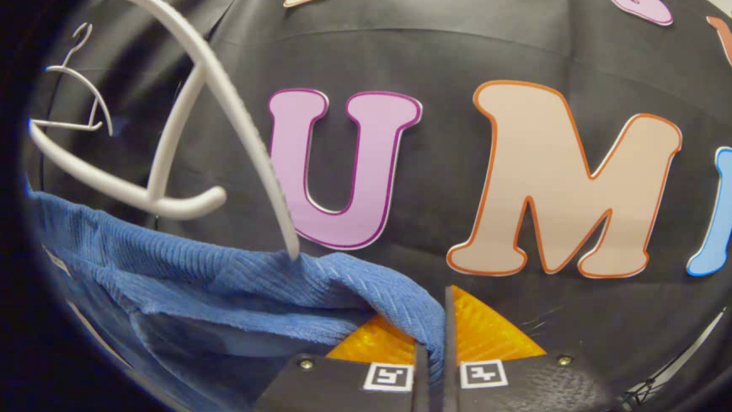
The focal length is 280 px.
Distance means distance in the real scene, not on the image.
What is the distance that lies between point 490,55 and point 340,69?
252 mm

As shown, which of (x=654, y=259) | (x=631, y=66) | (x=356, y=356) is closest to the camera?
(x=356, y=356)

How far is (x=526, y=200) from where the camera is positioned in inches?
12.18

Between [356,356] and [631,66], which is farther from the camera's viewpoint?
[631,66]

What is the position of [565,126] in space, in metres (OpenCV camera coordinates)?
(0.253, -0.113, 0.261)

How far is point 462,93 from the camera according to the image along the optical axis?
1.085ft

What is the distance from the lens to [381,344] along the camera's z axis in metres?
0.096

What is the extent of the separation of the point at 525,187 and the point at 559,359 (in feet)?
0.997

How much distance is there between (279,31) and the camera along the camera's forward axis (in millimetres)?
471

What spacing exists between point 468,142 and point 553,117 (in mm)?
124

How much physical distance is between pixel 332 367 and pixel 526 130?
0.344 meters

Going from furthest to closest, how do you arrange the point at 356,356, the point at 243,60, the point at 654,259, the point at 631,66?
the point at 243,60 → the point at 654,259 → the point at 631,66 → the point at 356,356

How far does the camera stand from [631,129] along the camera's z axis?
0.227 meters

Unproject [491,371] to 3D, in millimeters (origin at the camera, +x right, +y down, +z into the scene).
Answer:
(33, 59, 61)

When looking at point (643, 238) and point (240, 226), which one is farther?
point (240, 226)

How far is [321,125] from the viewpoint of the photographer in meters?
0.437

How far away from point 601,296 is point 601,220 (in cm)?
16.5

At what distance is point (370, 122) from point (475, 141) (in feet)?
0.533

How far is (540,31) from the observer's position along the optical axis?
270 mm

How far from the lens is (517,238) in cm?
32.8

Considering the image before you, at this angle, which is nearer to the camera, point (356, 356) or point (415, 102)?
point (356, 356)

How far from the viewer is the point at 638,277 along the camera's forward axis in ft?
0.860

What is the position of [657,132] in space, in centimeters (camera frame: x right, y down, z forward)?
(42.4, -11.3, 20.4)
